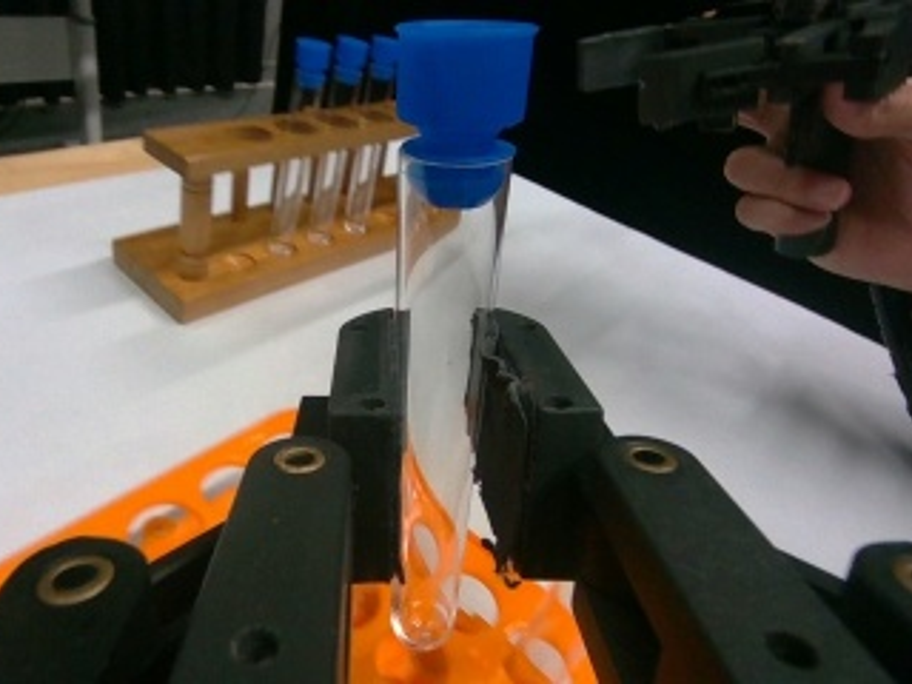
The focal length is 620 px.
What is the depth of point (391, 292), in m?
0.37
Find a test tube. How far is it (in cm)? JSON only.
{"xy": [292, 169], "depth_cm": 32.4}
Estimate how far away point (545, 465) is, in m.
0.08
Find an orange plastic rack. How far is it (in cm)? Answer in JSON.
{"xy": [514, 642], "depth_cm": 15.6}
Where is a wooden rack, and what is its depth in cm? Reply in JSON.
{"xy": [200, 263], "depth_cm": 31.1}
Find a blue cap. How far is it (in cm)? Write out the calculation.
Pixel: (465, 58)
Edge pixels: (400, 114), (522, 114)
Size in the image = 522 − 400 = 122 px
Real size ≈ 1.2 cm
Depth = focal length × real size / size in the image = 620 × 1.2 / 122 = 6.1 cm
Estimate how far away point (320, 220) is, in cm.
37.0
